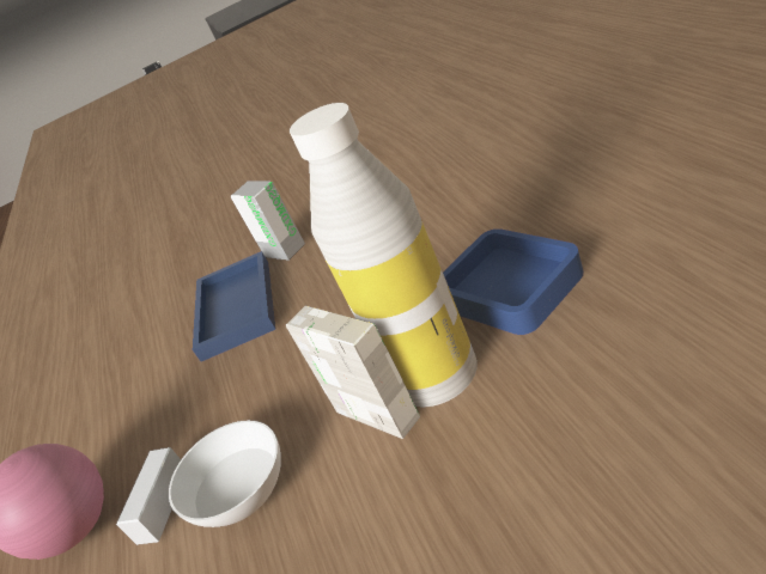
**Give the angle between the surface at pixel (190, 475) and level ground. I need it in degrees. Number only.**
64

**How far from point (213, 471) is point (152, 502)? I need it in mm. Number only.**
38

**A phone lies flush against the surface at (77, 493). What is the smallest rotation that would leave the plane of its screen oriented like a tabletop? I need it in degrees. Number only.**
79

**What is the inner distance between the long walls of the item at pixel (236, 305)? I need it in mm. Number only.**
52

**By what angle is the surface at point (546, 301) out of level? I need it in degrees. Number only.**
90

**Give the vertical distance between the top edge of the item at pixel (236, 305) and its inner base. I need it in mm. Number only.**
8

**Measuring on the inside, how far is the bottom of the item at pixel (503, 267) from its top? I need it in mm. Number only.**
14

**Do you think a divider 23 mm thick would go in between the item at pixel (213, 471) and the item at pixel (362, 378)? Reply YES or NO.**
YES

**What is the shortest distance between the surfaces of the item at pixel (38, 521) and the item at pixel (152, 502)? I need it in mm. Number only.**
21

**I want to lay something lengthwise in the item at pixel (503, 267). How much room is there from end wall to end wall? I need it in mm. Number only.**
67

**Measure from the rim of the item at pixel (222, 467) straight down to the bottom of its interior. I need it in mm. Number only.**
16

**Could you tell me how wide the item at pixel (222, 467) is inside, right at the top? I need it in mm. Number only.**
65

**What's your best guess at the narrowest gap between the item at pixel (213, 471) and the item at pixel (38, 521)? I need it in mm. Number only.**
47

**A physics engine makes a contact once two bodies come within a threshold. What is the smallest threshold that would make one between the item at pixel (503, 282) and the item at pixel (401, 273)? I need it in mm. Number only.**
20

